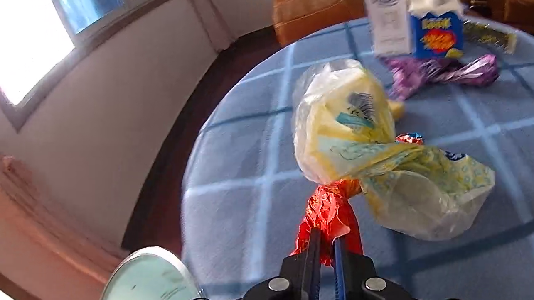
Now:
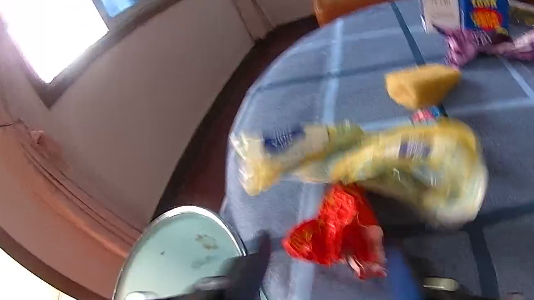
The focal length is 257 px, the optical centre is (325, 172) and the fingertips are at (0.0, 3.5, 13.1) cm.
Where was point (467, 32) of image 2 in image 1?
[415, 60]
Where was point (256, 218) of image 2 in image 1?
[209, 264]
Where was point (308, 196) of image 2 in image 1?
[254, 245]
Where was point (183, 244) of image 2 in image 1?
[151, 279]
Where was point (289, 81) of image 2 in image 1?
[236, 118]
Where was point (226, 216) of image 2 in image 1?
[184, 259]
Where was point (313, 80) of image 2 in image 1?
[260, 117]
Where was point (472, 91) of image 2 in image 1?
[416, 125]
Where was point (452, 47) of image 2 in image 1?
[397, 78]
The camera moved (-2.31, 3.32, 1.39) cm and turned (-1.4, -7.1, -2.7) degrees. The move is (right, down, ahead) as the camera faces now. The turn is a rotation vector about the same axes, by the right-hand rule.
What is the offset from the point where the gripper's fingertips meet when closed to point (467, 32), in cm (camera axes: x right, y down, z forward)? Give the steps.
Same point in image 1: (415, 60)
Lens distortion: too large to triangulate
Depth by eye ≈ 22.0 cm
Right of the camera ≈ 15.6 cm
Down from the camera ≈ -15.5 cm
From the fingertips = (right, down, depth) − fingertips = (15.6, -15.5, 22.0) − (0.0, 3.5, 13.1) = (15.6, -19.0, 8.9) cm
If I closed now, would that point be between the fingertips? no
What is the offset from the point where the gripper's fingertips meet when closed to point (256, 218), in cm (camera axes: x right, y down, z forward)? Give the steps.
Same point in image 1: (209, 264)
Lens distortion: too large to triangulate
Depth by eye ≈ 18.8 cm
Right of the camera ≈ -5.3 cm
Down from the camera ≈ 3.5 cm
From the fingertips = (right, down, depth) − fingertips = (-5.3, 3.5, 18.8) − (0.0, 3.5, 13.1) = (-5.3, 0.0, 5.7) cm
If I closed now, would that point be between the fingertips? no
